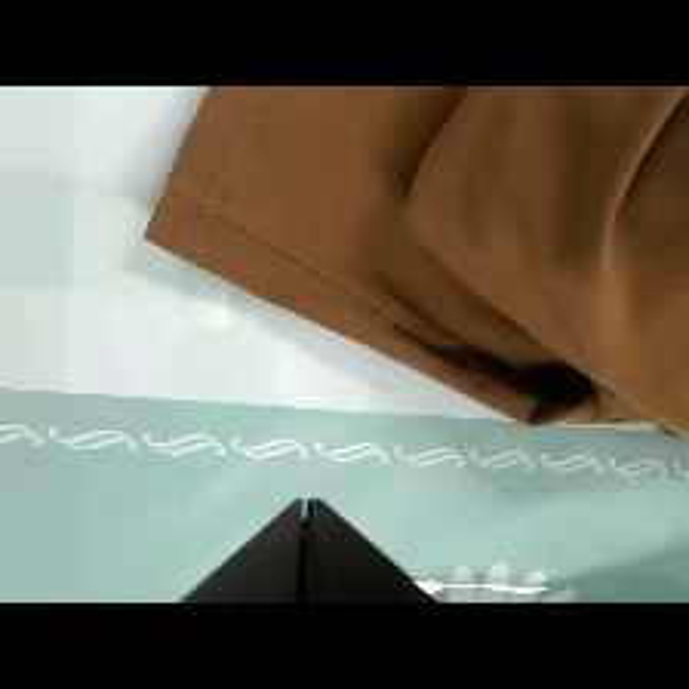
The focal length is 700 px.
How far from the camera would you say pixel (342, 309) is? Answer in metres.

0.300 metres

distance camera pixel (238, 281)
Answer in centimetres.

29.0 centimetres

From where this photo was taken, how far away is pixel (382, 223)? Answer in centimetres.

29.1 centimetres

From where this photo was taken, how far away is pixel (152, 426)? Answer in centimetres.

30.4 centimetres

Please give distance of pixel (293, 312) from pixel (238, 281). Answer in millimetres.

27 millimetres

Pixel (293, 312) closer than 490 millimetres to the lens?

yes

